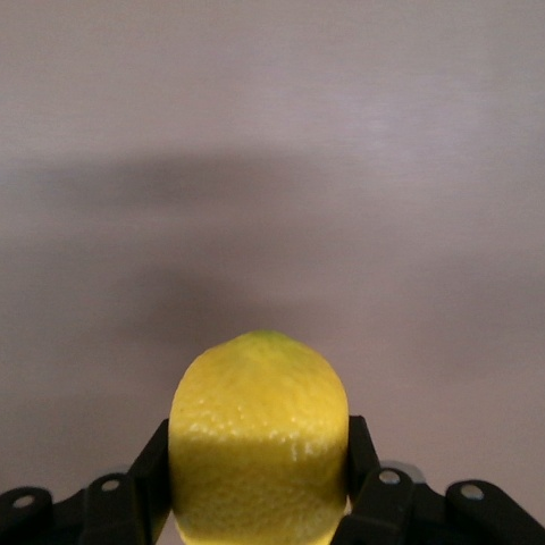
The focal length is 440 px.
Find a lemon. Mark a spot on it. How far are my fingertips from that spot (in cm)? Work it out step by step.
Where the fingertips would meet: pixel (263, 434), depth ≈ 16.4 cm
Lemon: pixel (258, 422), depth ≈ 12.6 cm
Forward = object depth - fingertip depth = 12.6 - 16.4 = -3.8 cm
Right of the fingertips ≈ 0.1 cm
Down from the fingertips ≈ -1.7 cm
Total distance = √(forward² + right² + down²) = √((-3.8)² + 0.1² + (-1.7)²) = 4.2 cm
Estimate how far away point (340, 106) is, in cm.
25.3
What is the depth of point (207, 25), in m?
0.242
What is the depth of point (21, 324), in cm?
29.2
